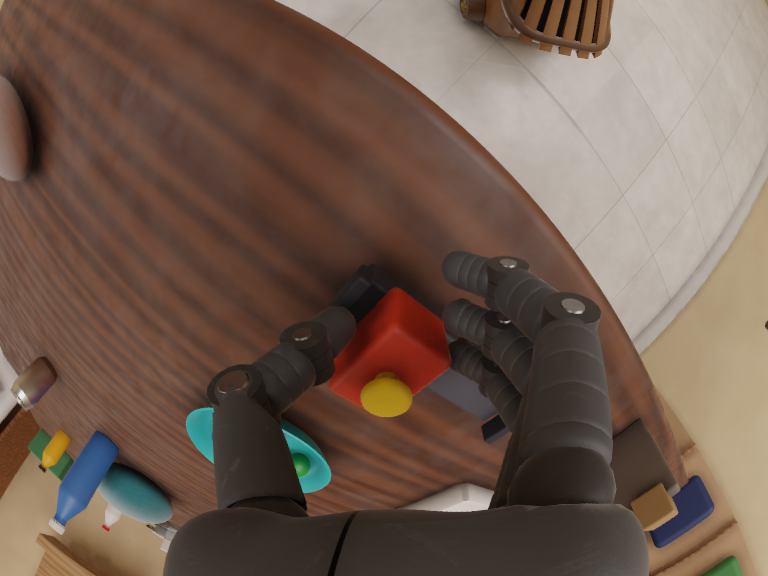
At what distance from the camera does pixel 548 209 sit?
0.96 meters

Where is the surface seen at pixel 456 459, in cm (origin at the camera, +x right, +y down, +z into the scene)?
(7.3, 17.3, 26.2)

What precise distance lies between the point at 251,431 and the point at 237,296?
136 mm

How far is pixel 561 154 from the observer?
0.86 meters

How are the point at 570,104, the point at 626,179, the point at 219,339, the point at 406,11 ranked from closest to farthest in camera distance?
the point at 219,339, the point at 406,11, the point at 570,104, the point at 626,179

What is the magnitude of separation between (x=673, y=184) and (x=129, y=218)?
168.2 cm

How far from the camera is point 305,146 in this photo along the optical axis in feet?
0.46

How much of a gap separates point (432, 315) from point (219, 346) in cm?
16.6

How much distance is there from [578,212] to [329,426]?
1.14 metres

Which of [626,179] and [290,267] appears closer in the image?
[290,267]

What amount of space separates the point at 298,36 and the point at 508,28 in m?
0.85

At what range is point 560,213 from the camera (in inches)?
37.74

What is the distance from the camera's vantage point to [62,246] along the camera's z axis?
17.2 cm

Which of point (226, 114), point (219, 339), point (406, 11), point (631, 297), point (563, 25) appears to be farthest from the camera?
point (631, 297)

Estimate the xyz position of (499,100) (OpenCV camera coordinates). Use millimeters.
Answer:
(380, -617, 799)

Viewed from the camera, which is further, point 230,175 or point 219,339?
point 219,339

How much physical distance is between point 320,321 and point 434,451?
210 millimetres

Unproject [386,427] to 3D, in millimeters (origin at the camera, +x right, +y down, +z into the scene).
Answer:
(2, 120, 239)

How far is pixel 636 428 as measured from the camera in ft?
0.77

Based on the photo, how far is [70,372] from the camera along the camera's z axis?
269 millimetres

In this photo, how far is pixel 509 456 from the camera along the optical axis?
0.216 ft

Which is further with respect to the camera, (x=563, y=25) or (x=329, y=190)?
(x=563, y=25)

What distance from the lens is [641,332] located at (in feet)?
3.88
